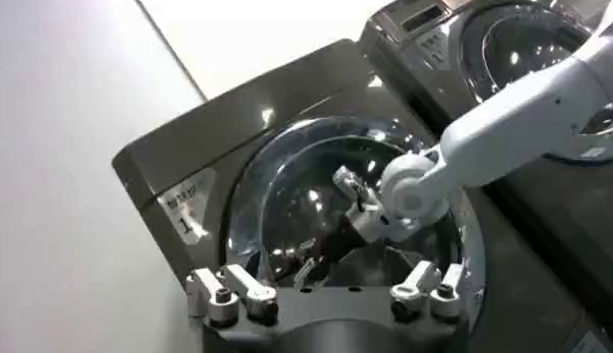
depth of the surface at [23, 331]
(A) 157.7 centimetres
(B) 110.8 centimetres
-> B
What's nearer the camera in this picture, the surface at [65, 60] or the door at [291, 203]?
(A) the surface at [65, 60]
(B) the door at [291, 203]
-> B
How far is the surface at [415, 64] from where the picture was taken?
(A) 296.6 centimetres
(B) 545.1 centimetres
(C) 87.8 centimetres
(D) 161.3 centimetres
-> C
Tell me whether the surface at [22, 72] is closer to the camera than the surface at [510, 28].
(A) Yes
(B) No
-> B
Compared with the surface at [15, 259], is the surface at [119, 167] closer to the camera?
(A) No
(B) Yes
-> B
